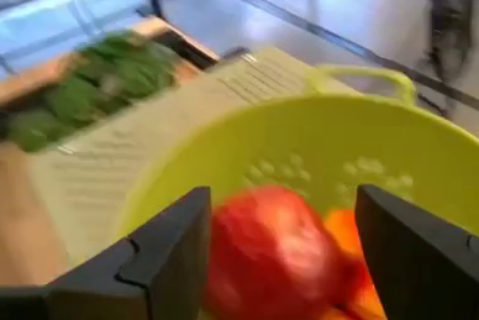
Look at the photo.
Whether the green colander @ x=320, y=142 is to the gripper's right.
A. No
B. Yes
B. Yes
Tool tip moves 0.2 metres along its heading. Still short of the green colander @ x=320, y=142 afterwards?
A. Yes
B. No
B. No
